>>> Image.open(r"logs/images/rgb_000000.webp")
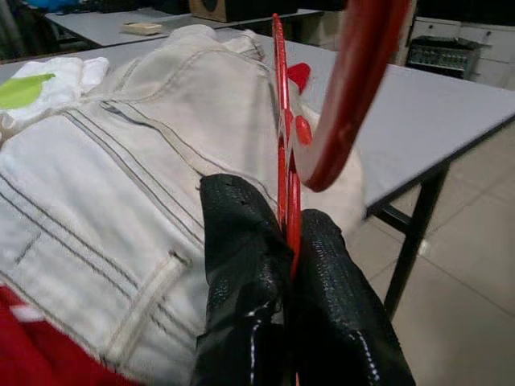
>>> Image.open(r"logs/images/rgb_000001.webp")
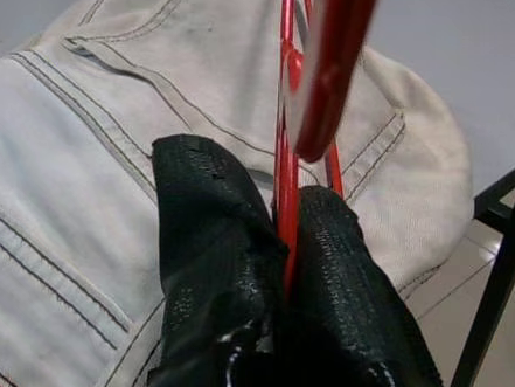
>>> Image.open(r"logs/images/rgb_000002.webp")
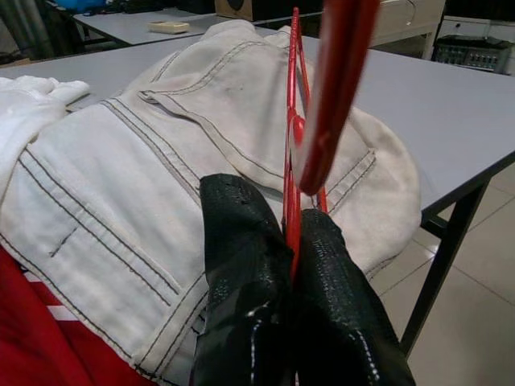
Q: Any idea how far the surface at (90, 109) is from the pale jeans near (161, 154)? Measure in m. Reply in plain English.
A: The surface at (90, 109) and the pale jeans near (161, 154) are 0.067m apart.
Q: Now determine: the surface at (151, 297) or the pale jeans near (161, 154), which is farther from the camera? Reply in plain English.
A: As for the surface at (151, 297) and the pale jeans near (161, 154), the farther away is the pale jeans near (161, 154).
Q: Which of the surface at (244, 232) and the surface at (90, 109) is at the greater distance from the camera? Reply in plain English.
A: Comparing the surface at (90, 109) and the surface at (244, 232), the more distant object is the surface at (90, 109).
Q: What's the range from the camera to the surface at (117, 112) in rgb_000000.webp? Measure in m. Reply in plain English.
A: The estimated depth of the surface at (117, 112) in rgb_000000.webp from the camera is 0.232m.
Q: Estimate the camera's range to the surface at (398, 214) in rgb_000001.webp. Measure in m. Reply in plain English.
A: The surface at (398, 214) in rgb_000001.webp sits 0.182m from the camera.
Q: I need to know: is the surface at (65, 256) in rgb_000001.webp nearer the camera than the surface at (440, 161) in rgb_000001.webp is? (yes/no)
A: Yes
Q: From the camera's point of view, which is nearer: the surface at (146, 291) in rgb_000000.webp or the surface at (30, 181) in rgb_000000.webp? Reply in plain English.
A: Of the surface at (146, 291) in rgb_000000.webp and the surface at (30, 181) in rgb_000000.webp, the lower depth value goes to the surface at (146, 291) in rgb_000000.webp.
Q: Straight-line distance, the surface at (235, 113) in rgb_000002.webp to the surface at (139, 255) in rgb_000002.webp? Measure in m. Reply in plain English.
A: As the crow flies, the surface at (235, 113) in rgb_000002.webp to the surface at (139, 255) in rgb_000002.webp is 0.115m.
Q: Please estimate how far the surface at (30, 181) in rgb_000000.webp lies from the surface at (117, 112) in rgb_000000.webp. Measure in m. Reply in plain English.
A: The real-world distance between the surface at (30, 181) in rgb_000000.webp and the surface at (117, 112) in rgb_000000.webp is approximately 0.081m.
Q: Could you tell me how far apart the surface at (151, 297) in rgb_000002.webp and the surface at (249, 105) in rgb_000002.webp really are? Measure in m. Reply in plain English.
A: Straight-line distance, the surface at (151, 297) in rgb_000002.webp to the surface at (249, 105) in rgb_000002.webp: 0.139m.
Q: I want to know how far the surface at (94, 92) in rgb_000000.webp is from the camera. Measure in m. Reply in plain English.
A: From where the picture was taken, the surface at (94, 92) in rgb_000000.webp is about 0.327m away.
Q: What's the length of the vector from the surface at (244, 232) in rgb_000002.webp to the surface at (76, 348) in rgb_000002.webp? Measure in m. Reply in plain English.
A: Between the surface at (244, 232) in rgb_000002.webp and the surface at (76, 348) in rgb_000002.webp, the distance is 0.112m.
